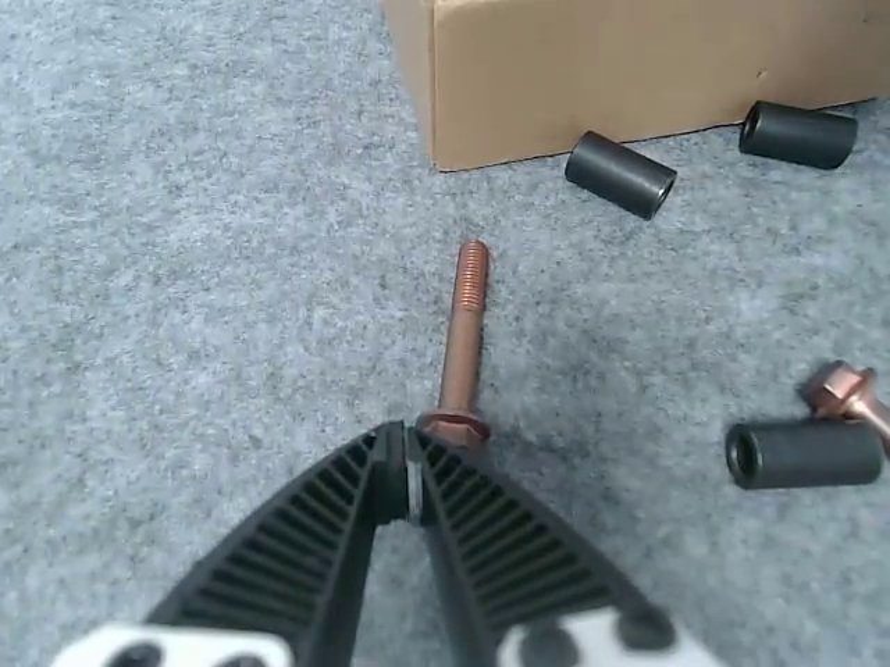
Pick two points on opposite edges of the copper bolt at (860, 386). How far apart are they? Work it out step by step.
Real span ≈ 1.6 cm
Edges: (846, 418), (870, 368)
Span in pixels = sqrt((870 - 846)^2 + (418 - 368)^2) = 55 px
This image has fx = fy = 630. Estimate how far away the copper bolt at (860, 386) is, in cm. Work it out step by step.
Depth = focal length * real span / span in pixels = 630 * 1.6 / 55 = 18.3 cm
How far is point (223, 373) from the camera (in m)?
0.19
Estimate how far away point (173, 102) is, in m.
0.25
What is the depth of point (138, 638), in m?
0.07
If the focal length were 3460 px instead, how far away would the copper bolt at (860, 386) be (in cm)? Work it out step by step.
Depth = focal length * real span / span in pixels = 3460 * 1.6 / 55 = 100.7 cm
